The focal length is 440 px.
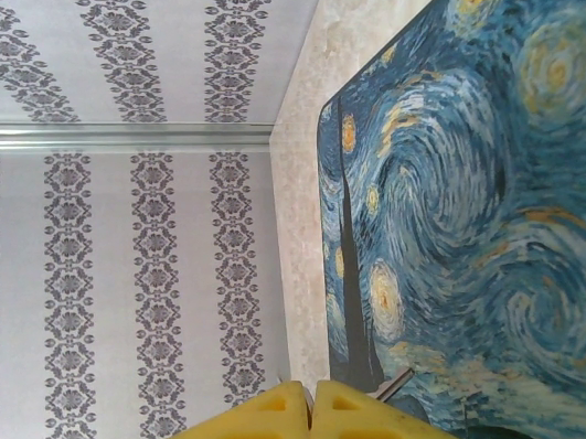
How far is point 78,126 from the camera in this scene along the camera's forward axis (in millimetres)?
729

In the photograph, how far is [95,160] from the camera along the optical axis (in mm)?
751

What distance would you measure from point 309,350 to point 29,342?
44.8 cm

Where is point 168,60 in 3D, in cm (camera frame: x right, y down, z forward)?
(-16.3, -20.8, 58.3)

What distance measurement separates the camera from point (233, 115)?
750 mm

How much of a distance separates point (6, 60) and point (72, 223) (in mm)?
263

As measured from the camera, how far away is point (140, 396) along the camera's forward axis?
0.683 m

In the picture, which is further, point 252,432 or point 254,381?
point 254,381

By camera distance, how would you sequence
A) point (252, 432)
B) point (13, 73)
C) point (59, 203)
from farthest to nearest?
1. point (59, 203)
2. point (13, 73)
3. point (252, 432)

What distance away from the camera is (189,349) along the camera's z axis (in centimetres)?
71.3

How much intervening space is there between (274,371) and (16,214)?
0.491 m

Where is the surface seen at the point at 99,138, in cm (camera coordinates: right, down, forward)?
(-32.3, -13.5, 74.4)

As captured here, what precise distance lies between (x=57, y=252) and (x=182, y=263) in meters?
0.196

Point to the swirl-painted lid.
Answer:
(508, 192)

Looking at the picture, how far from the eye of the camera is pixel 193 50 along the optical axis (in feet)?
1.858

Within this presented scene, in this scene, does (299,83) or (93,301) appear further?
(93,301)

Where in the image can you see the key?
[394,384]

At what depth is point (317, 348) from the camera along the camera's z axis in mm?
502

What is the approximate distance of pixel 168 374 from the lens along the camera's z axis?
2.291 ft
